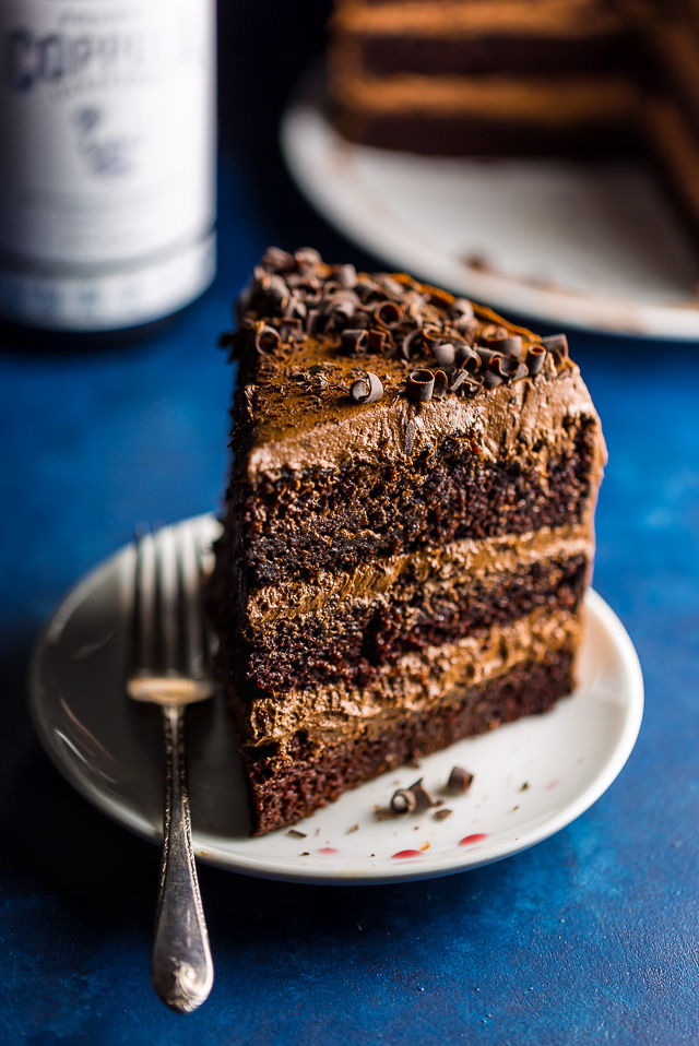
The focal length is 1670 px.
the white plate with red speckle at (357, 822) range from camera = 0.431 m
the slice of chocolate cake observed depth = 0.423 m
estimated depth of the fork handle = 0.391 m
proximity winner the surface at (103, 467) vs the surface at (511, 736) = the surface at (511, 736)
farther from lens, the surface at (33, 105) or the surface at (173, 690) = the surface at (33, 105)
